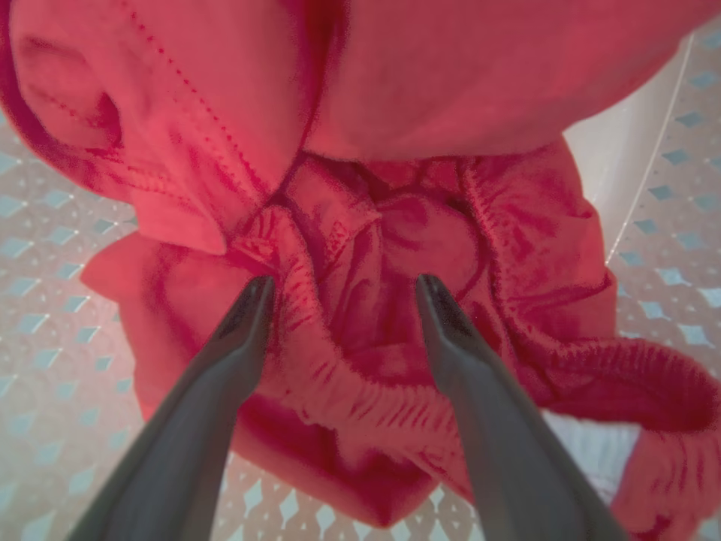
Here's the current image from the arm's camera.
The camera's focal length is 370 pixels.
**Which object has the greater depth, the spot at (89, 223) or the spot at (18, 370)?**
The spot at (89, 223).

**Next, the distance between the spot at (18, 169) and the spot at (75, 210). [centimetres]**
2.3 cm.

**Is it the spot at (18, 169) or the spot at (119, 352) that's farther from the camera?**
The spot at (119, 352).

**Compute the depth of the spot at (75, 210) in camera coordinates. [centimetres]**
12.8 cm.

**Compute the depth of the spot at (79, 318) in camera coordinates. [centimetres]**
12.9 cm.

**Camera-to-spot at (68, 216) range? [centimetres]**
12.6 cm.

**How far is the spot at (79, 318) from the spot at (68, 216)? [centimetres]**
3.7 cm.

